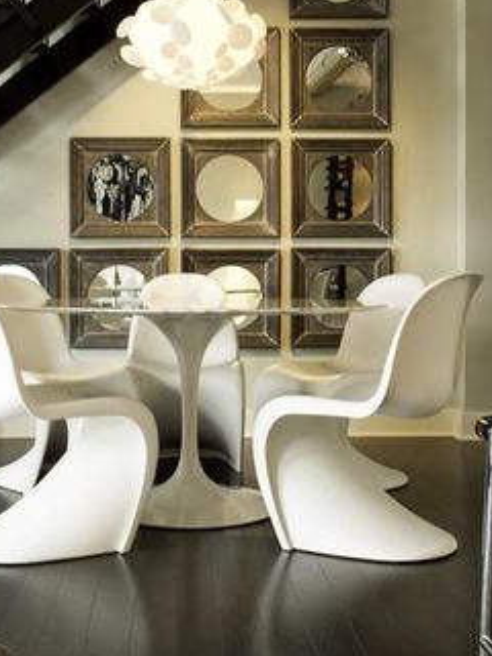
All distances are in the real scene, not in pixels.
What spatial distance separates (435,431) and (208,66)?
2565 millimetres

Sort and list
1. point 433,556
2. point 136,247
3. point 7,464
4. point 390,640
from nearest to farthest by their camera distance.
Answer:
point 390,640 < point 433,556 < point 7,464 < point 136,247

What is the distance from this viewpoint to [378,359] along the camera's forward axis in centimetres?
449

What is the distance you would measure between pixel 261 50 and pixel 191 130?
1401mm

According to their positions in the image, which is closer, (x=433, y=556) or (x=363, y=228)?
(x=433, y=556)

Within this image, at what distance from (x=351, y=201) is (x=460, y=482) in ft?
6.64

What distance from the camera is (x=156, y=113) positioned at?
596 centimetres

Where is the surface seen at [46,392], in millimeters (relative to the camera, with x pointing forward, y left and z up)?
(3506, 655, -212)

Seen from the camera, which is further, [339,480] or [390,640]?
[339,480]

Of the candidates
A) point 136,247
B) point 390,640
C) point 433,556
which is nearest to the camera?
point 390,640

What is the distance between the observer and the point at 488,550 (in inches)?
66.2

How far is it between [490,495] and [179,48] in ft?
10.4

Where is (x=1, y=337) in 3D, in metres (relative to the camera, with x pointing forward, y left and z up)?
(3.09, 0.71, -0.03)

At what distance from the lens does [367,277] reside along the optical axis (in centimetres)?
603

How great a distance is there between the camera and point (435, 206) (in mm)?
6063

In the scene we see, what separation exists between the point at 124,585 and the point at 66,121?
11.8ft

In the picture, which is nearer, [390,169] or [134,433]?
[134,433]

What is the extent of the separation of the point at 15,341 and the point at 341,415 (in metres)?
1.66

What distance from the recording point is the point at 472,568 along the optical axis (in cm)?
313

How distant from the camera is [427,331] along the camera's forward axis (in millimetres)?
3136

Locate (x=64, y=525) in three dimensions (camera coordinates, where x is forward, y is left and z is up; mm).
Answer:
(3222, 549, -599)

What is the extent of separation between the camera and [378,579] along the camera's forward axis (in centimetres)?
302

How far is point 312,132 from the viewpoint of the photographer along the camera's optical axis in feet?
19.8
